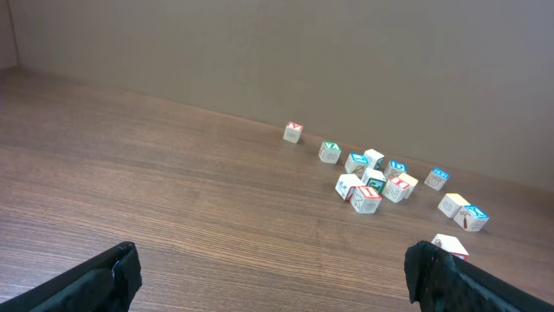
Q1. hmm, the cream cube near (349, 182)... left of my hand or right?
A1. Right

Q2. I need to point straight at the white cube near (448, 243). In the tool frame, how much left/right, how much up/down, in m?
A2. Right 0.223 metres; down 0.189 metres

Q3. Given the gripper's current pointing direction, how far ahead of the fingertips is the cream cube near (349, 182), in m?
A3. Roughly 0.308 metres

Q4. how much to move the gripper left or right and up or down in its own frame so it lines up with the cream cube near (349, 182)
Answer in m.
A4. Right 0.111 metres; down 0.158 metres

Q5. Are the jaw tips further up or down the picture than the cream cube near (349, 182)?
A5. Down

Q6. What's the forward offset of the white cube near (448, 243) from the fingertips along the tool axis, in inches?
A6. Roughly 8.2 inches

